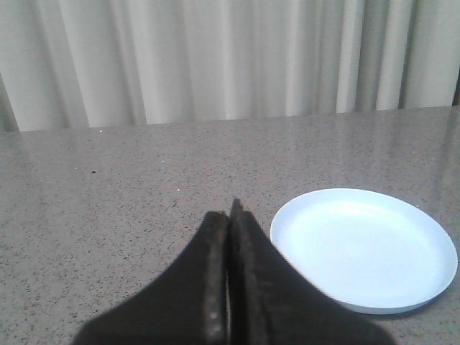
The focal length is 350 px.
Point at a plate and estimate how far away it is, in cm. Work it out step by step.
Position in the image: (366, 247)
Edge pixels: (291, 200), (438, 294)
Span in the image = √((438 - 291)² + (294 - 200)²) = 174 px
Real span ≈ 18.1 cm
Distance = focal length · real span / span in the image = 350 · 18.1 / 174 = 36.4 cm
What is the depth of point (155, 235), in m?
0.43
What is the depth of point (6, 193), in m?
0.55
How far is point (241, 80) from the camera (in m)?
0.73
